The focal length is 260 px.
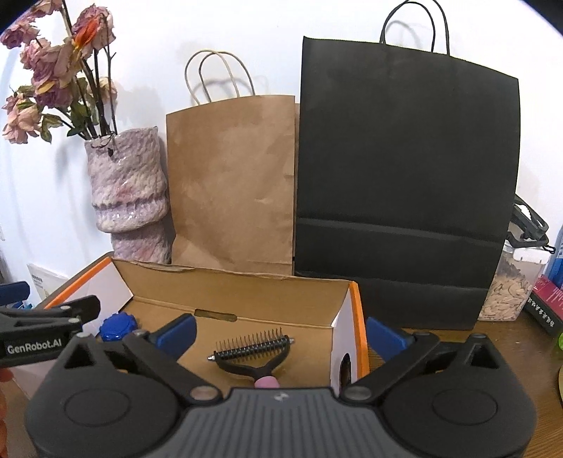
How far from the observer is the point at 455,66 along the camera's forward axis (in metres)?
0.168

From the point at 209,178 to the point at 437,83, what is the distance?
301mm

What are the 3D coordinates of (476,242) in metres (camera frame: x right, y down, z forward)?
(0.216, -0.013, 0.233)

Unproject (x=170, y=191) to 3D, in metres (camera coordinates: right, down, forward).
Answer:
(-0.177, -0.099, 0.375)

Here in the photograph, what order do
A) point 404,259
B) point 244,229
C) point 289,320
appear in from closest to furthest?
point 404,259 → point 289,320 → point 244,229

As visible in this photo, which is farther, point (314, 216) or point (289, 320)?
point (289, 320)

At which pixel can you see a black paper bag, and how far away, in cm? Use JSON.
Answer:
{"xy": [405, 183], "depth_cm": 23.5}

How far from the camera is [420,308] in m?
0.281

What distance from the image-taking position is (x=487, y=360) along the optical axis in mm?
65

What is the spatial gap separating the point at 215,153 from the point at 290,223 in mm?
136

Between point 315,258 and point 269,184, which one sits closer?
point 315,258

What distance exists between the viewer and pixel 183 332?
0.111 metres

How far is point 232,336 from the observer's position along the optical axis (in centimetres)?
29.0

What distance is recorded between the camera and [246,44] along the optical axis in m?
0.288

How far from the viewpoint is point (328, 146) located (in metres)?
0.240

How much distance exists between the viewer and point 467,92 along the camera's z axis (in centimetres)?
17.6

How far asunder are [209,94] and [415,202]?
327 mm

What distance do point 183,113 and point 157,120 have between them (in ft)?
0.299
